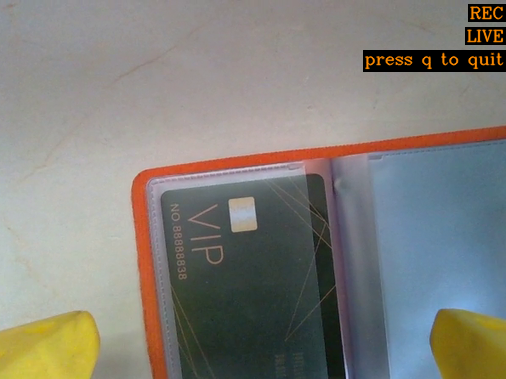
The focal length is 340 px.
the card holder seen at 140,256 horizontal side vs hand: Left
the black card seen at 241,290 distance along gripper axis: 2.4 cm
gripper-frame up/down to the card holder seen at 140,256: 0.3 cm up
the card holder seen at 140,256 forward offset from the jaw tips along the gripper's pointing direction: 3.0 cm
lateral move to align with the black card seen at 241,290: 0.7 cm left
